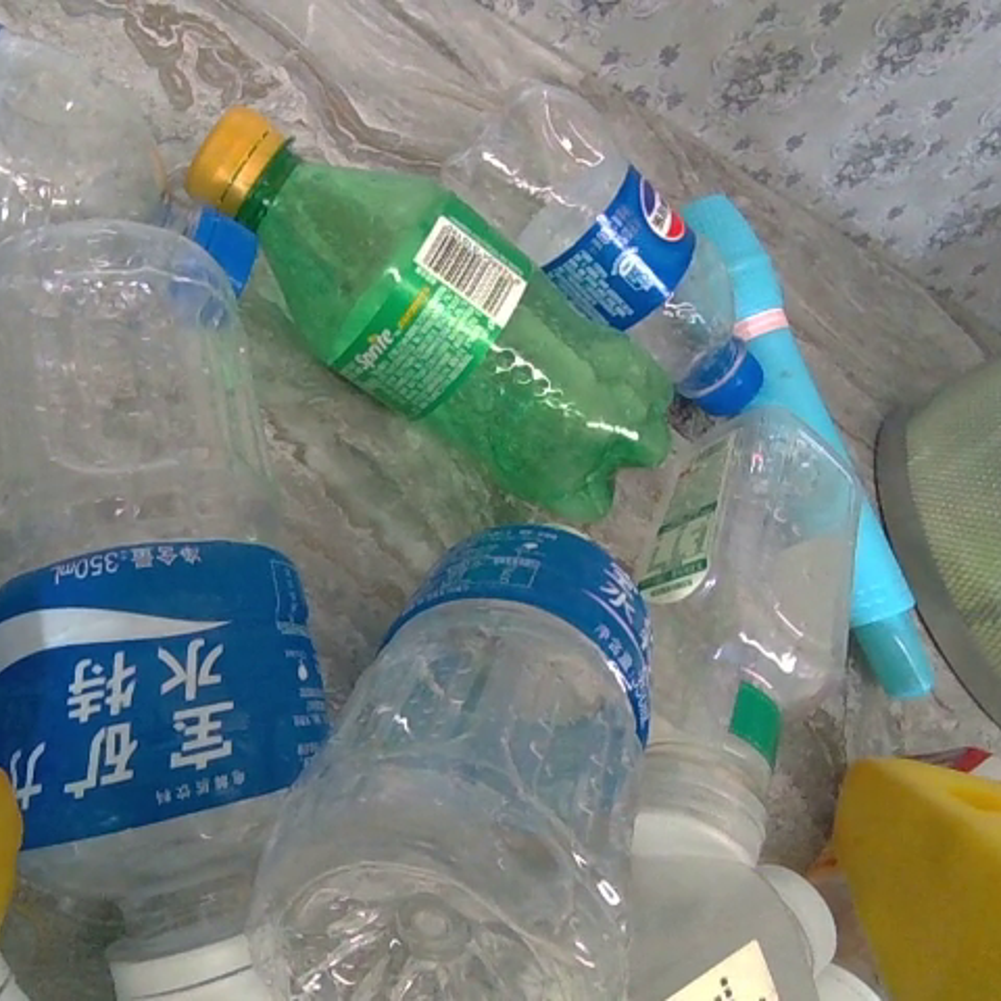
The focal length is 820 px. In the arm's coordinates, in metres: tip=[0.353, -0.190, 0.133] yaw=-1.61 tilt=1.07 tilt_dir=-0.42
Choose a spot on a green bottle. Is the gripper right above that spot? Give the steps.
Green bottle: pixel (411, 297)
Where the gripper would land: (222, 855)
Error right in the picture: about 0.036 m
Error up in the picture: about 0.140 m
Picture right, in the arm's axes = (cos(yaw), sin(yaw)) = (cos(-1.61), sin(-1.61)) = (-0.039, -0.999)
Picture up, in the arm's axes = (-sin(yaw), cos(yaw)) = (0.999, -0.039)
Move = error right * picture right + error up * picture up = 0.036 * (-0.039, -0.999) + 0.140 * (0.999, -0.039) = (0.138, -0.041) m
Target = tip + move = (0.353, -0.190) + (0.138, -0.041) = (0.491, -0.231) m
Length of the move = sqrt(0.138^2 + (-0.041)^2) = 0.144 m
Lined up (within 0.02 m)? 0.144 >= 0.02, so no
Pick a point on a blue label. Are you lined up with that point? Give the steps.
Blue label: pixel (153, 678)
Where the gripper would land: (222, 855)
Error right in the picture: about -0.018 m
Error up in the picture: about 0.025 m
Picture right, in the arm's axes = (cos(yaw), sin(yaw)) = (cos(-1.61), sin(-1.61)) = (-0.039, -0.999)
Picture up, in the arm's axes = (-sin(yaw), cos(yaw)) = (0.999, -0.039)
Move = error right * picture right + error up * picture up = -0.018 * (-0.039, -0.999) + 0.025 * (0.999, -0.039) = (0.026, 0.017) m
Target = tip + move = (0.353, -0.190) + (0.026, 0.017) = (0.379, -0.173) m
Length of the move = sqrt(0.026^2 + 0.017^2) = 0.031 m
Lined up (within 0.02 m)? 0.031 >= 0.02, so no
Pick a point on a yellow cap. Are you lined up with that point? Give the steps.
Yellow cap: pixel (245, 140)
Where the gripper would land: (222, 855)
Error right in the picture: about -0.013 m, after correcting for the viewing angle (in raw pixels, the point is right of the landing spot)
Error up in the picture: about 0.177 m
Picture right, in the arm's axes = (cos(yaw), sin(yaw)) = (cos(-1.61), sin(-1.61)) = (-0.039, -0.999)
Picture up, in the arm's axes = (-sin(yaw), cos(yaw)) = (0.999, -0.039)
Move = error right * picture right + error up * picture up = -0.013 * (-0.039, -0.999) + 0.177 * (0.999, -0.039) = (0.177, 0.006) m
Target = tip + move = (0.353, -0.190) + (0.177, 0.006) = (0.530, -0.184) m
Length of the move = sqrt(0.177^2 + 0.006^2) = 0.177 m
Lined up (within 0.02 m)? 0.177 >= 0.02, so no
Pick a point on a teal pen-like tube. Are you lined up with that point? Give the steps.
Teal pen-like tube: pixel (885, 624)
Where the gripper would land: (222, 855)
Error right in the picture: about 0.288 m
Error up in the picture: about 0.104 m
Picture right, in the arm's axes = (cos(yaw), sin(yaw)) = (cos(-1.61), sin(-1.61)) = (-0.039, -0.999)
Picture up, in the arm's axes = (-sin(yaw), cos(yaw)) = (0.999, -0.039)
Move = error right * picture right + error up * picture up = 0.288 * (-0.039, -0.999) + 0.104 * (0.999, -0.039) = (0.093, -0.292) m
Target = tip + move = (0.353, -0.190) + (0.093, -0.292) = (0.446, -0.482) m
Length of the move = sqrt(0.093^2 + (-0.292)^2) = 0.306 m
Lined up (within 0.02 m)? 0.306 >= 0.02, so no
